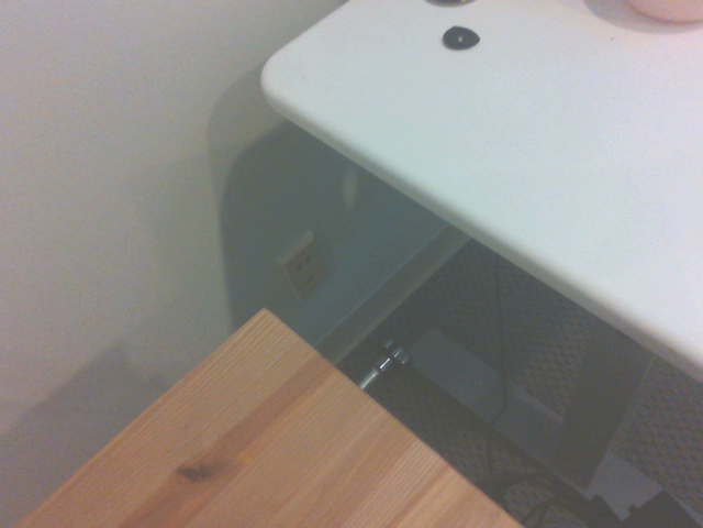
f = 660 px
Next, the distance between the spot at pixel column 575, row 145 and the spot at pixel column 105, row 127.
[1] 416 mm
[2] 201 mm

1

Next, the distance between the spot at pixel column 287, row 73 and the spot at pixel column 626, row 206.
[1] 64 mm
[2] 193 mm
[3] 111 mm
[4] 335 mm

4

Next, the distance between the spot at pixel column 470, row 471 and the spot at pixel column 568, row 96.
[1] 1506 mm
[2] 319 mm
[3] 147 mm
[4] 694 mm

4

Estimate the depth separation of the spot at pixel column 287, row 73 relative to the spot at pixel column 575, row 145.
[1] 53 mm
[2] 29 mm
[3] 96 mm
[4] 16 mm

3

Is the spot at pixel column 568, row 96 nearer than 1000 mm to the camera or not?
[1] Yes
[2] No

1

